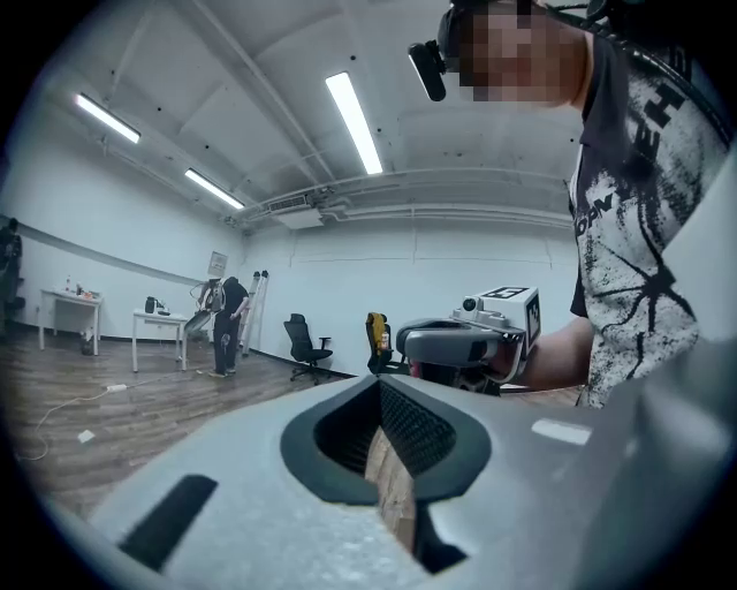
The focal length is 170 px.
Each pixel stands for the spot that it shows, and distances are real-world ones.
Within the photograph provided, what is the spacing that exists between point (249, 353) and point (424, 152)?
5.534m

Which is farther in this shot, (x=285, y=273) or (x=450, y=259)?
(x=285, y=273)

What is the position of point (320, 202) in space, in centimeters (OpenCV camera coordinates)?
(-100.5, -167.3, 299.4)

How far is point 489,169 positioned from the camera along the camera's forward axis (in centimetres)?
171.4

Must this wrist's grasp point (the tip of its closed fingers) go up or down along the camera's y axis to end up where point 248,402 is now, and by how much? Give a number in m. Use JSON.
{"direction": "down", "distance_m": 1.223}

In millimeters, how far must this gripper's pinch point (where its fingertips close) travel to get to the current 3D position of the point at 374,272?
2993

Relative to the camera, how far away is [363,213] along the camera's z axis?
9.217 feet

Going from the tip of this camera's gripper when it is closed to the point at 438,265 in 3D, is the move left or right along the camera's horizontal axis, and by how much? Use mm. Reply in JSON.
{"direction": "right", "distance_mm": 1069}

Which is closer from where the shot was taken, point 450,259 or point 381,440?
point 381,440

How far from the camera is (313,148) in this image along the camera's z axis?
82.82 inches

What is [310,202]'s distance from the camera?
284.0 cm

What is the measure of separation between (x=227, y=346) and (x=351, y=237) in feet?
9.546

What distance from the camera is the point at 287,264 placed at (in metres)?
3.712

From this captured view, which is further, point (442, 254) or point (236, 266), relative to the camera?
point (236, 266)

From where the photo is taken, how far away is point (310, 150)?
7.317 ft

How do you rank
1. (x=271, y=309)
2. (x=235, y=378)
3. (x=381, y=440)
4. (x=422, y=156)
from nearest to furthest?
(x=381, y=440) → (x=235, y=378) → (x=422, y=156) → (x=271, y=309)

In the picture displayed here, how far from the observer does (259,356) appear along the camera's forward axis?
341.2cm

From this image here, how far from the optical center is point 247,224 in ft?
12.863

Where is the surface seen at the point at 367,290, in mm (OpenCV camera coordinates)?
(-105, 6, 3051)

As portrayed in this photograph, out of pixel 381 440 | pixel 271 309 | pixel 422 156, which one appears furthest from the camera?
pixel 271 309

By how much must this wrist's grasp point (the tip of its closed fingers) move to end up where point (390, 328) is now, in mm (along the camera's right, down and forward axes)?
(273, 580, 2695)

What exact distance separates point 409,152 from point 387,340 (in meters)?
2.974

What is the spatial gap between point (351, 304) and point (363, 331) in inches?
20.44

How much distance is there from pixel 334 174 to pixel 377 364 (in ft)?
10.829

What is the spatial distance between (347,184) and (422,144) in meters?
1.439

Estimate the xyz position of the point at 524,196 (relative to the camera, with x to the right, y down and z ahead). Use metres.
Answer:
(2.760, -1.729, 2.342)

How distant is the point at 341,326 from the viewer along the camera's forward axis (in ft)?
10.033
